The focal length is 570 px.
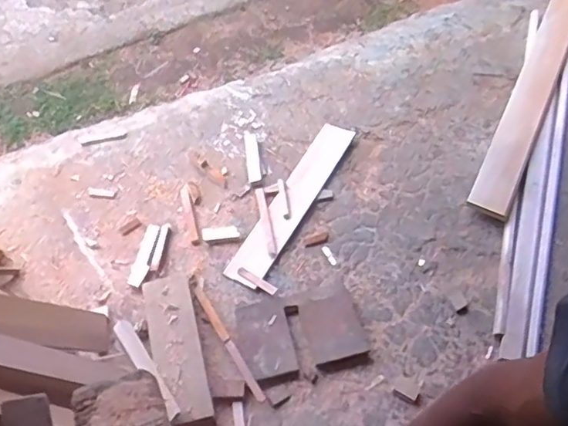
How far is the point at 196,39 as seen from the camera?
2216 millimetres

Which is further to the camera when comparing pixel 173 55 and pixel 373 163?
pixel 173 55

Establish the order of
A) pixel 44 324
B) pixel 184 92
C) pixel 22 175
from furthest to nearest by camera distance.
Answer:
pixel 184 92, pixel 22 175, pixel 44 324

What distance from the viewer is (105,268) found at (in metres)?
1.609

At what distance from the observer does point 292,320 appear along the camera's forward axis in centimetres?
149.0

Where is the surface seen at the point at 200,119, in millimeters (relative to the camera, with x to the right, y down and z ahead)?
(-271, -303, 1842)

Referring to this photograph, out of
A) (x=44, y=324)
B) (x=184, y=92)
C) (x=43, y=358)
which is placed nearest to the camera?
(x=43, y=358)

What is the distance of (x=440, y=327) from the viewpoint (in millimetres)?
1483

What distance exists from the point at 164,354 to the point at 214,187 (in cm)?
52.7

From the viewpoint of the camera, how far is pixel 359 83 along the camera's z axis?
190.5 cm

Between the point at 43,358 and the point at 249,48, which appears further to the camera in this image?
the point at 249,48

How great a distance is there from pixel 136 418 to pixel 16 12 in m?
2.107

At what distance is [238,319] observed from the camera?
1.478 metres

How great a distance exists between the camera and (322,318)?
58.75 inches

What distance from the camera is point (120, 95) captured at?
2083 millimetres

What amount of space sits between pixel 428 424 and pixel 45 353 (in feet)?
2.958

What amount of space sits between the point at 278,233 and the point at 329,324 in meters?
0.304

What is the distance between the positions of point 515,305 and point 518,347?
117mm

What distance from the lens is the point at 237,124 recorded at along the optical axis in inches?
72.17

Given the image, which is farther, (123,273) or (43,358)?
(123,273)

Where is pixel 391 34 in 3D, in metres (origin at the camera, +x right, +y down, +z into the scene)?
(0.383, -0.636, 2.026)

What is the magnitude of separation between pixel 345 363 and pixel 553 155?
902mm

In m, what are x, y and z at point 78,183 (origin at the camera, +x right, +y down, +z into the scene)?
(-0.628, -0.091, 1.741)
